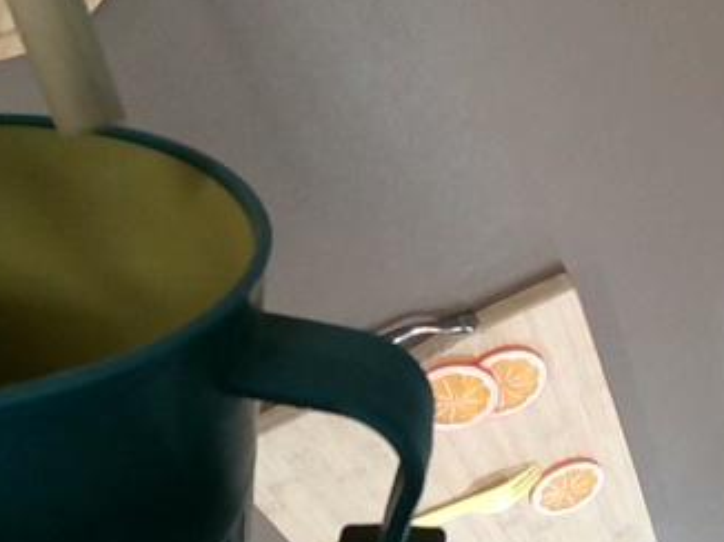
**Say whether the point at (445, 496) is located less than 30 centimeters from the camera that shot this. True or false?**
false

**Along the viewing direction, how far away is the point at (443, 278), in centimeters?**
49.2 centimeters

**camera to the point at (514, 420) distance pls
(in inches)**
22.0 inches

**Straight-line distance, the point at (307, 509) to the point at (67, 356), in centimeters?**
41.9 centimeters

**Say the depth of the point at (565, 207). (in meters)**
0.480 meters

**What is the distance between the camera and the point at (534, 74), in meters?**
0.425 meters

